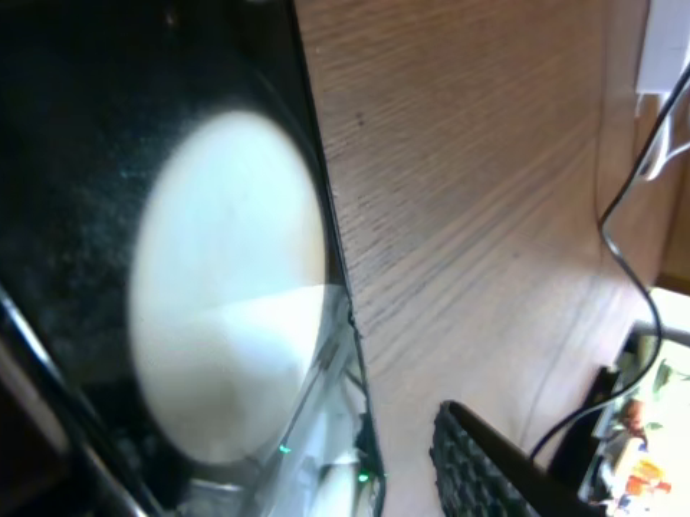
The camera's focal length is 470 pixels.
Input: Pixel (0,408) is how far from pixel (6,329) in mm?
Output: 13 mm.
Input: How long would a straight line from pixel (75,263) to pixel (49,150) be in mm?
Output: 18 mm.
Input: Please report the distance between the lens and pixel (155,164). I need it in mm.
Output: 77 mm.
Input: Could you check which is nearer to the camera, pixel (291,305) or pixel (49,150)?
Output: Pixel (49,150).
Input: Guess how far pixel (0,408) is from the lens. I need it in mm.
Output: 69 mm.
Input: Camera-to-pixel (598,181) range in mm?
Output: 308 mm.
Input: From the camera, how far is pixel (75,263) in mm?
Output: 71 mm.
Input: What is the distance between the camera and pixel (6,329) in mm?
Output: 66 mm.
